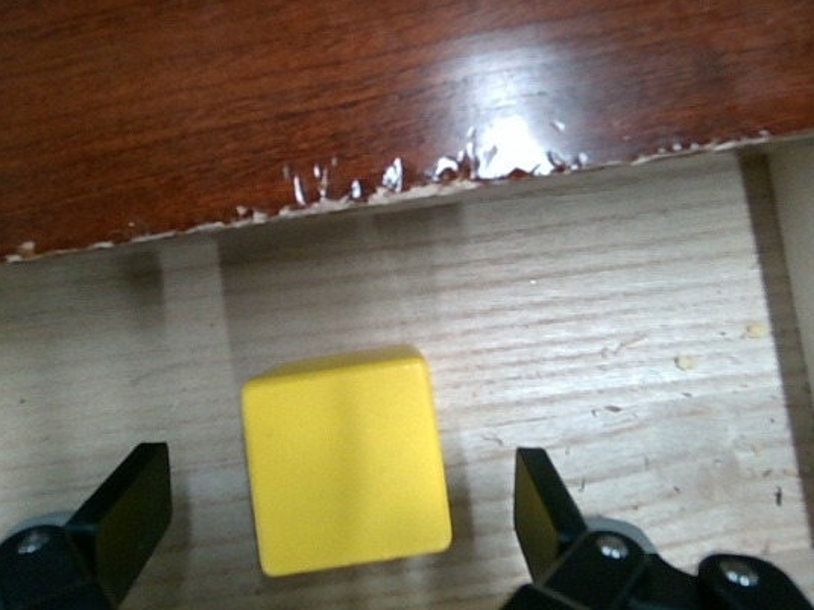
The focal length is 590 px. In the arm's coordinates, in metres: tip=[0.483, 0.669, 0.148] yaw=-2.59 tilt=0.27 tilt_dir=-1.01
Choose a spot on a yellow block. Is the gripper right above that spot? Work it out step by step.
Yellow block: at (347, 459)
Going straight down, the gripper lands at: (347, 461)
Offset right in the picture ≈ 0.000 m
Offset up in the picture ≈ 0.004 m
Picture right, in the arm's axes = (cos(yaw), sin(yaw)) = (cos(-2.59), sin(-2.59)) = (-0.852, -0.524)
Picture up, in the arm's axes = (-sin(yaw), cos(yaw)) = (0.524, -0.852)
Move = offset right × picture right + offset up × picture up = 0.000 × (-0.852, -0.524) + 0.004 × (0.524, -0.852) = (0.002, -0.003) m
Goal = tip + move = (0.483, 0.669) + (0.002, -0.003) = (0.485, 0.666) m
Length of the move = √(0.002² + (-0.003)²) = 0.004 m
Lined up (within 0.02 m)? 0.004 < 0.02, so yes
